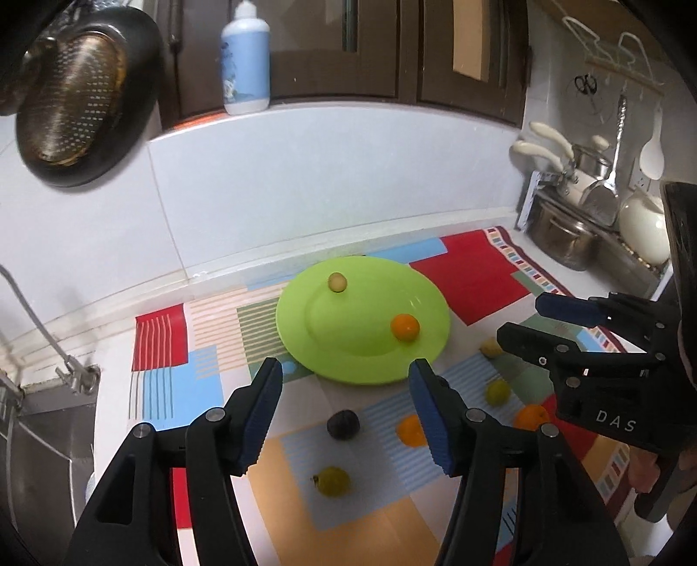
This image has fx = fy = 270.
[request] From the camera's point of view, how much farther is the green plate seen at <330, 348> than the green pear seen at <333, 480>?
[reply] 0.122 m
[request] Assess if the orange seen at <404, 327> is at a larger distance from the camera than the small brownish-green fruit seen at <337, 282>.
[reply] no
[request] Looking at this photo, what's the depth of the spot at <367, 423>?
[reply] 0.236 m
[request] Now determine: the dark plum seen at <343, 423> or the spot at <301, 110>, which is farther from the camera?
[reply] the spot at <301, 110>
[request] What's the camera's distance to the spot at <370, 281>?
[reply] 0.384 m
